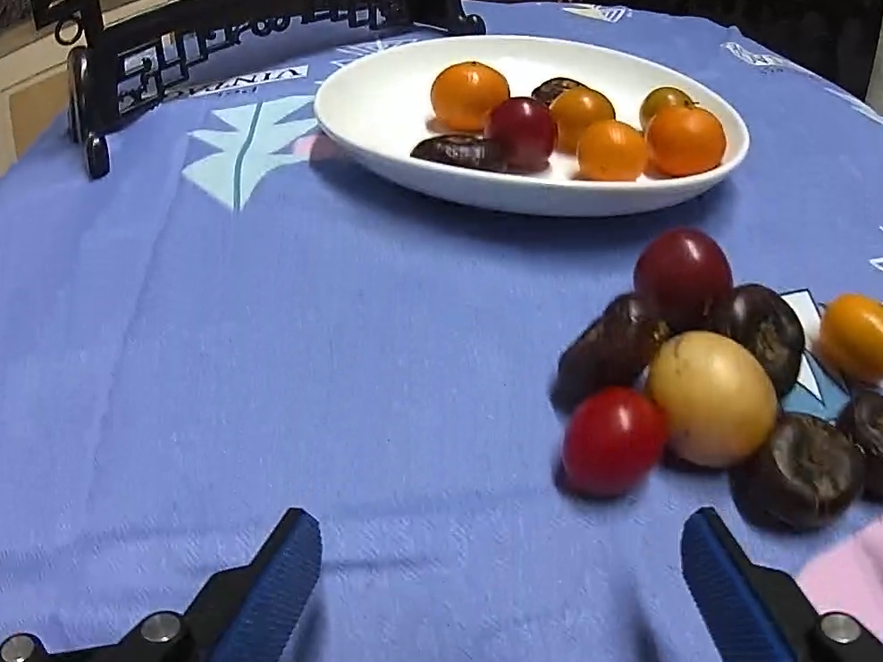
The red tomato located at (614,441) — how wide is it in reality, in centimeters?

I'd estimate 3.4 cm.

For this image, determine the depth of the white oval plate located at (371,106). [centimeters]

That's 30.8 cm.

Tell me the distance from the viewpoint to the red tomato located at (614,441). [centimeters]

About 14.7 cm from the camera.

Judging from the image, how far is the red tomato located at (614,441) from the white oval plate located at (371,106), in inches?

I get 10.6 in.

